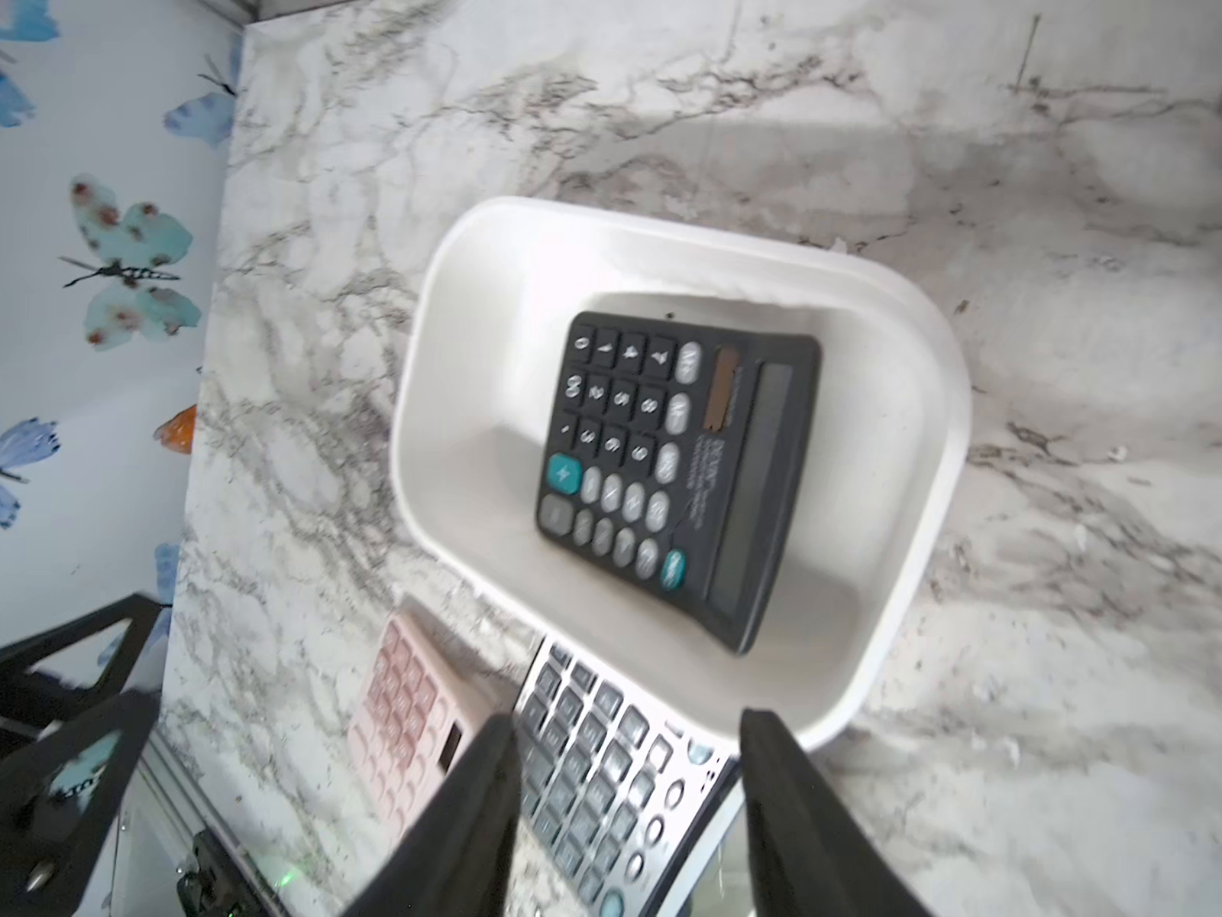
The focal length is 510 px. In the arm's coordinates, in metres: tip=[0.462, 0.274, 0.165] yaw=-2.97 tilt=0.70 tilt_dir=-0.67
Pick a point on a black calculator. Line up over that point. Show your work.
Black calculator: pixel (682, 415)
Where the gripper would land: (760, 617)
Gap right in the picture ≈ -0.033 m
Gap up in the picture ≈ 0.071 m
Picture right, in the arm's axes = (cos(yaw), sin(yaw)) = (cos(-2.97), sin(-2.97)) = (-0.985, -0.171)
Picture up, in the arm's axes = (-sin(yaw), cos(yaw)) = (0.171, -0.985)
Move = gap right × picture right + gap up × picture up = -0.033 × (-0.985, -0.171) + 0.071 × (0.171, -0.985) = (0.045, -0.064) m
Target = tip + move = (0.462, 0.274) + (0.045, -0.064) = (0.507, 0.210) m
Length of the move = √(0.045² + (-0.064)²) = 0.078 m
Lined up before moving (within 0.02 m)? 0.078 ≥ 0.02, so no
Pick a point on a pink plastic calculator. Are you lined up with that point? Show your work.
Pink plastic calculator: pixel (417, 720)
Where the gripper would land: (760, 617)
Gap right in the picture ≈ -0.224 m
Gap up in the picture ≈ -0.097 m
Picture right, in the arm's axes = (cos(yaw), sin(yaw)) = (cos(-2.97), sin(-2.97)) = (-0.985, -0.171)
Picture up, in the arm's axes = (-sin(yaw), cos(yaw)) = (0.171, -0.985)
Move = gap right × picture right + gap up × picture up = -0.224 × (-0.985, -0.171) + (-0.097) × (0.171, -0.985) = (0.204, 0.134) m
Target = tip + move = (0.462, 0.274) + (0.204, 0.134) = (0.666, 0.408) m
Length of the move = √(0.204² + 0.134²) = 0.244 m
Lined up (within 0.02 m)? 0.244 ≥ 0.02, so no
